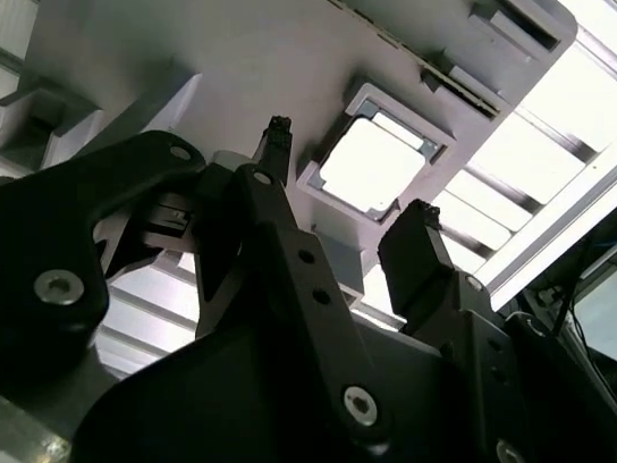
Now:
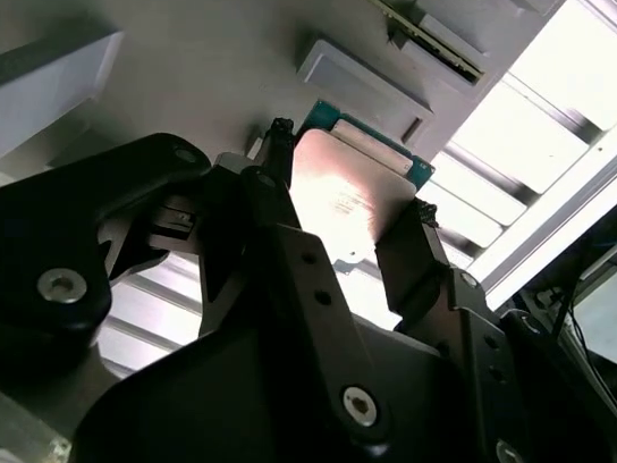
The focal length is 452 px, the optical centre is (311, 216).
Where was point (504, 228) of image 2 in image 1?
[512, 233]
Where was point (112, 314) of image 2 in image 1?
[169, 309]
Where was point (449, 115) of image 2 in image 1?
[469, 142]
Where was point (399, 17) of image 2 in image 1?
[433, 68]
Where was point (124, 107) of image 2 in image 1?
[197, 134]
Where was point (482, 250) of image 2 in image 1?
[493, 252]
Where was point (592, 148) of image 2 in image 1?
[588, 166]
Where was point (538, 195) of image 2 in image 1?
[542, 205]
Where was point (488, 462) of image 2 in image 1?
on the gripper
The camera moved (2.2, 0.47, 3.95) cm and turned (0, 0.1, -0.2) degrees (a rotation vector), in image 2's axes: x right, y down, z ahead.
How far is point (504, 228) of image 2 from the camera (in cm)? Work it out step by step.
Same point in image 1: (512, 233)
Lens distortion: small
Corrected for the turn = (512, 233) rotated by (0, -0.1, 0.2) degrees = (511, 234)
Parallax in x = 511 − 504 = 7 px, too small to triangulate
Estimated depth ≈ 23.8 cm
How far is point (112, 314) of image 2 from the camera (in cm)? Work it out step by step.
Same point in image 1: (169, 309)
Lens distortion: small
Corrected for the turn = (169, 309) rotated by (0, -0.1, 0.2) degrees = (168, 309)
Parallax in x = 168 − 112 = 56 px
Pixels from centre = 168 − 311 = -143 px
Depth = (focal length × move right − pixels from centre × move ahead) ÷ parallax = (452 × 2.2 − (-143) × 3.95) ÷ 56 = (994.4 − (-564.85)) ÷ 56 = 1559.25 ÷ 56 = 27.8 cm
